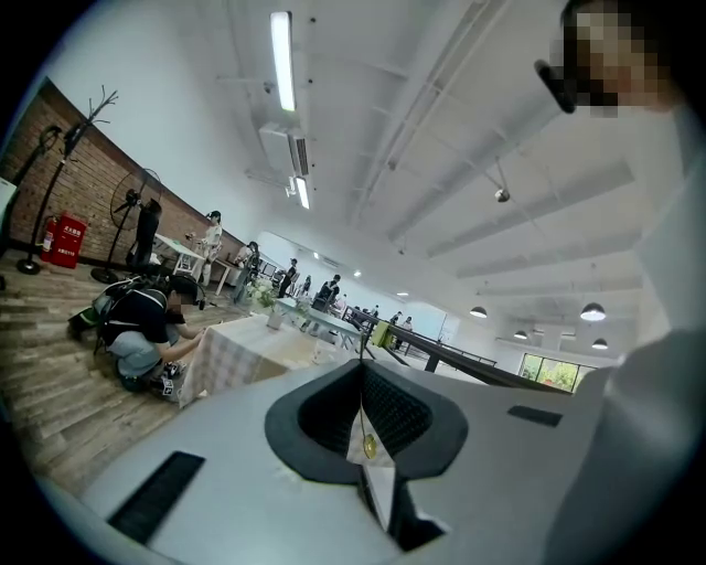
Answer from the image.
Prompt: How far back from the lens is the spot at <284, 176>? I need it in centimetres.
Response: Its depth is about 334.8 cm.

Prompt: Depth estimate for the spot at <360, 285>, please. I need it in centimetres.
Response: 540.2 cm.

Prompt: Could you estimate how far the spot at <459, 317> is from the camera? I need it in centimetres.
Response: It's about 532.6 cm away.

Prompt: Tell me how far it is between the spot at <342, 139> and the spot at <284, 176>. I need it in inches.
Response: Estimated: 71.4 in.

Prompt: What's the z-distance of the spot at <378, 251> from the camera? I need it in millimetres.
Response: Maybe 5164 mm.

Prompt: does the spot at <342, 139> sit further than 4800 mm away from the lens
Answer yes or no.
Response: No.

